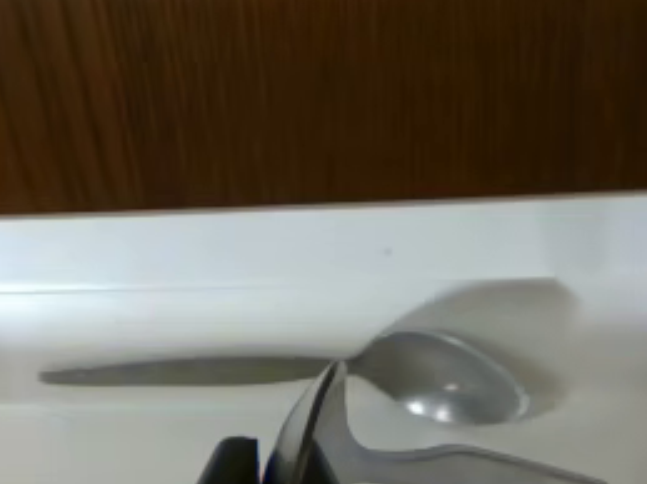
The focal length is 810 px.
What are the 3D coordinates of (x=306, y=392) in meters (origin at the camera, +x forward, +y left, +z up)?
(0.229, 0.005, -0.042)

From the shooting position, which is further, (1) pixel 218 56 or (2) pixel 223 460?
(1) pixel 218 56

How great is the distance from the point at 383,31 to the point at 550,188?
61 mm

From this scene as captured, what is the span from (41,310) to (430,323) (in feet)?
0.351

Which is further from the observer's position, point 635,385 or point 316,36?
point 635,385

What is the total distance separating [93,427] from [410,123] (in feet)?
0.390

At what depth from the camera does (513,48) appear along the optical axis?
0.197 meters

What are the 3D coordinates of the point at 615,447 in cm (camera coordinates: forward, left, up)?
(21.8, -7.6, -5.3)

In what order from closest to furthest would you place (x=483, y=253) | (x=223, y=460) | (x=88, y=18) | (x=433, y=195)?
1. (x=223, y=460)
2. (x=483, y=253)
3. (x=88, y=18)
4. (x=433, y=195)

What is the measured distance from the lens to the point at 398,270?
164 millimetres

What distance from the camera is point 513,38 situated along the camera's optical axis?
0.643ft

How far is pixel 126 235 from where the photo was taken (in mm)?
158

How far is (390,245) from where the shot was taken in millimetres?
162

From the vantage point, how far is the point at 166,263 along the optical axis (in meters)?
0.161

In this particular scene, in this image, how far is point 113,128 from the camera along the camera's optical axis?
0.202 m

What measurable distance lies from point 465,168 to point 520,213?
0.051 m

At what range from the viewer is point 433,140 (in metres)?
0.206

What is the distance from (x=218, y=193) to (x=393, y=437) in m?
0.081

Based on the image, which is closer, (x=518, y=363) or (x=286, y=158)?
(x=286, y=158)

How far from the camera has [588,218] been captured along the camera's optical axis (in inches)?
6.38

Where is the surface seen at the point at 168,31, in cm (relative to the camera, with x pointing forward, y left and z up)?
(19.1, 3.7, 5.1)

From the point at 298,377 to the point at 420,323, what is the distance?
0.125ft

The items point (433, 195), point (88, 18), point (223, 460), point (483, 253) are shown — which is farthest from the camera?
point (433, 195)
